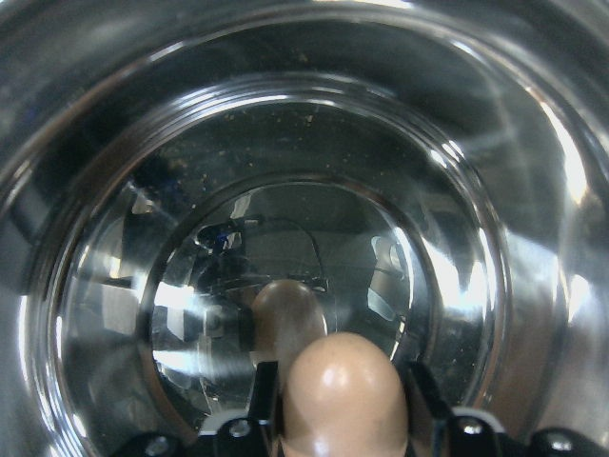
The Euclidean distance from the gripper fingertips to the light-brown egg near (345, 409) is 1.2in.
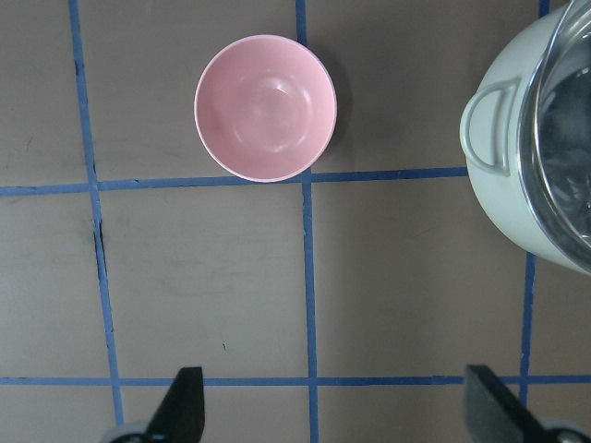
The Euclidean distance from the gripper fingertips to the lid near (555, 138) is 14.4in.
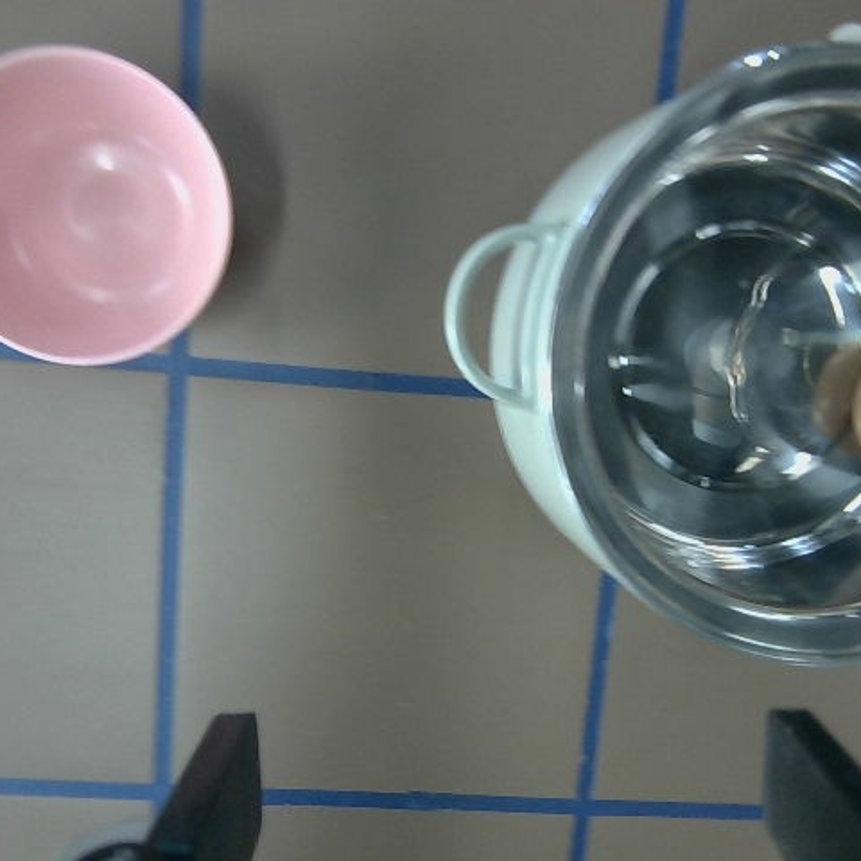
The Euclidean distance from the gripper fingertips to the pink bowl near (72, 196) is 14.0in.
